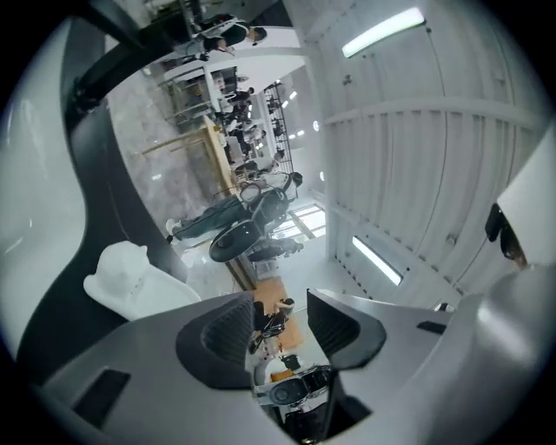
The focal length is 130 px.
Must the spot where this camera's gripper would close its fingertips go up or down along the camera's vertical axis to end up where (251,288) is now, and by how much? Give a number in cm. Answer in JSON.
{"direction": "down", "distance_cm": 166.8}

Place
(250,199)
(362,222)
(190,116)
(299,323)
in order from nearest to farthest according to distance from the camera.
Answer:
(250,199) < (190,116) < (362,222) < (299,323)

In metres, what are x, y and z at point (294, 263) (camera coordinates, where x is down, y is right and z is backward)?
(1.315, 0.485, -4.299)

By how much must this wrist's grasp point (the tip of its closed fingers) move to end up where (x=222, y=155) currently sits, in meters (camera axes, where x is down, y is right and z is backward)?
(-0.879, -0.680, -1.269)

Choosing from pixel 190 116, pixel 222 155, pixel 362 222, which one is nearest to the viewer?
pixel 222 155

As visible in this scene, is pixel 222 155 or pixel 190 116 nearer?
pixel 222 155

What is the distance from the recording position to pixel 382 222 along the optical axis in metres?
1.921

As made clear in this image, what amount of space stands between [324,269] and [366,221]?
84.31 inches

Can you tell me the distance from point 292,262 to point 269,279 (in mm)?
997

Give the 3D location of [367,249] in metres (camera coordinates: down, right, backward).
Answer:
(0.434, 1.504, -2.003)

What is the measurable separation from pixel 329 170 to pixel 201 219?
8.818 feet

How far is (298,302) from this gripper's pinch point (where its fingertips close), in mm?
3764

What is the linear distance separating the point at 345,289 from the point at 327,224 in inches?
73.20

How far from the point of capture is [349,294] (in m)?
3.013

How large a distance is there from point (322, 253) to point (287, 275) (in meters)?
1.417

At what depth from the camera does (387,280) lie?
201.0cm

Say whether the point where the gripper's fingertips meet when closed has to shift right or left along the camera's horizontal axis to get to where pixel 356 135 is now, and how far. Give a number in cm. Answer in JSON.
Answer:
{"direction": "right", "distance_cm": 130.3}

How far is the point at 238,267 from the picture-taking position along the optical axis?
290.8 centimetres

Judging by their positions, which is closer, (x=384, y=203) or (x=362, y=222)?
(x=384, y=203)

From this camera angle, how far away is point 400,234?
1.613 meters

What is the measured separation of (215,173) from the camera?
3.949 ft

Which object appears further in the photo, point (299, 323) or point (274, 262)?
point (274, 262)

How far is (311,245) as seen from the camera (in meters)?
4.777

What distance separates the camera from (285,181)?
1.254m

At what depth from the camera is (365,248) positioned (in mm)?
2050

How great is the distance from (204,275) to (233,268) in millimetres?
1002

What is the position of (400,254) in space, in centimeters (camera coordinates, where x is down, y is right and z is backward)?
(47.1, 192.0, -163.7)
